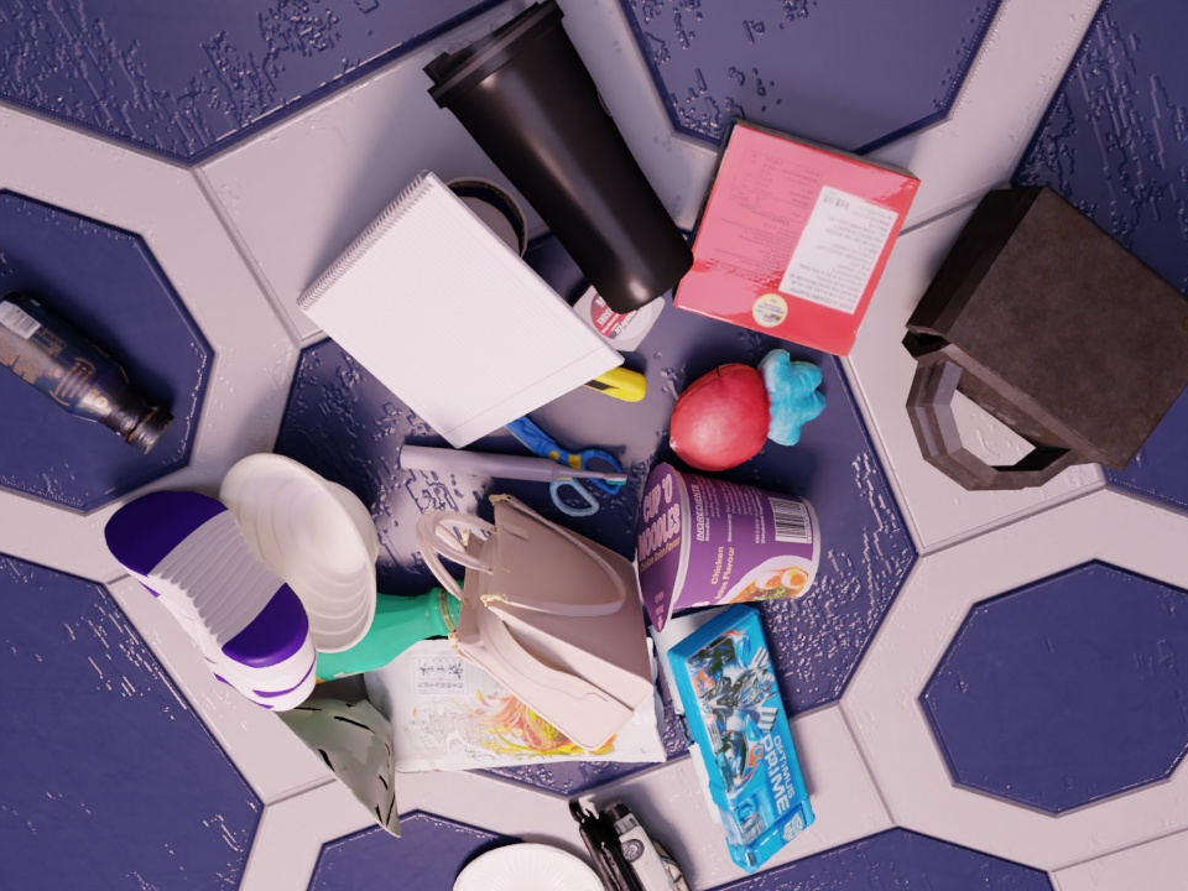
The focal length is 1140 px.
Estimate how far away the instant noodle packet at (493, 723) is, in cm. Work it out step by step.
Endpoints: (371, 702), (655, 690)
Real size ≈ 25.8 cm
Size in the image = sqrt((655 - 371)^2 + (702 - 690)^2) = 284 px
Depth = focal length * real size / size in the image = 1140 * 25.8 / 284 = 103.6 cm
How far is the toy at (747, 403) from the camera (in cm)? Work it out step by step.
Endpoints: (669, 438), (822, 380)
Real size ≈ 13.0 cm
Size in the image = sqrt((822 - 669)^2 + (438 - 380)^2) = 164 px
Depth = focal length * real size / size in the image = 1140 * 13.0 / 164 = 90.4 cm
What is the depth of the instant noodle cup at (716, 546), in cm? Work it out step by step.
Endpoints: (635, 548), (820, 548)
Real size ≈ 14.9 cm
Size in the image = 820 - 635 = 185 px
Depth = focal length * real size / size in the image = 1140 * 14.9 / 185 = 91.8 cm
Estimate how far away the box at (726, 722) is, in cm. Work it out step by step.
Endpoints: (708, 619), (775, 854)
Real size ≈ 22.3 cm
Size in the image = sqrt((775 - 708)^2 + (854 - 619)^2) = 244 px
Depth = focal length * real size / size in the image = 1140 * 22.3 / 244 = 104.2 cm
